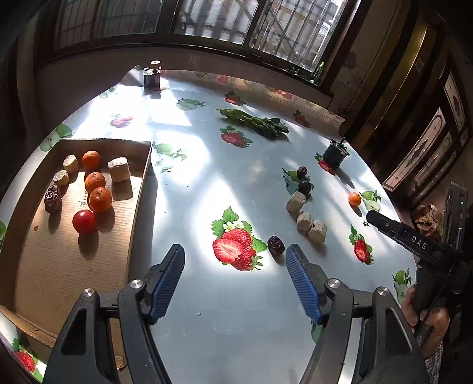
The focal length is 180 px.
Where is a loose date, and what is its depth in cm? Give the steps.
Position in the image: (275, 244)
Endpoints: (268, 238), (281, 254)
Apparent size = sqrt((281 - 268)^2 + (254 - 238)^2) = 21 px
Physical size ≈ 2.7 cm
Depth = focal length * physical size / apparent size = 180 * 2.7 / 21 = 23.1 cm
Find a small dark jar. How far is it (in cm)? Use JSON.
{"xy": [152, 75], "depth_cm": 44.9}
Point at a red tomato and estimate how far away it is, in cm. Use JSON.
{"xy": [83, 221], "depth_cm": 15.5}
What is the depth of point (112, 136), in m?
0.29
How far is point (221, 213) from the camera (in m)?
0.26
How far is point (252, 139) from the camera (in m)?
0.41
